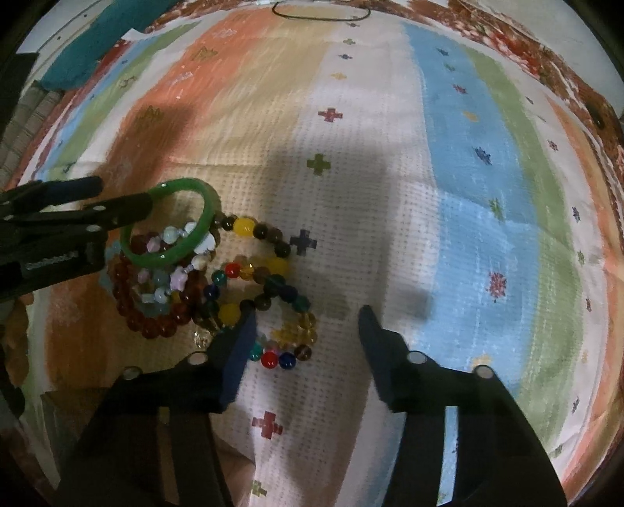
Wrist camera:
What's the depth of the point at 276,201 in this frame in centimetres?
15.0 cm
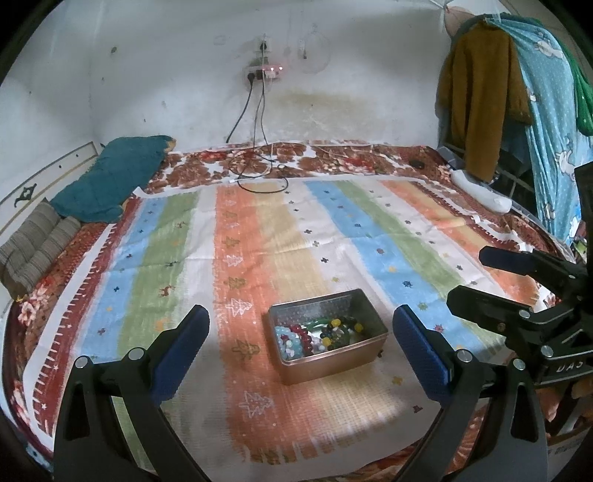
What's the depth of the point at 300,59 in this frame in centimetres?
83.9 cm
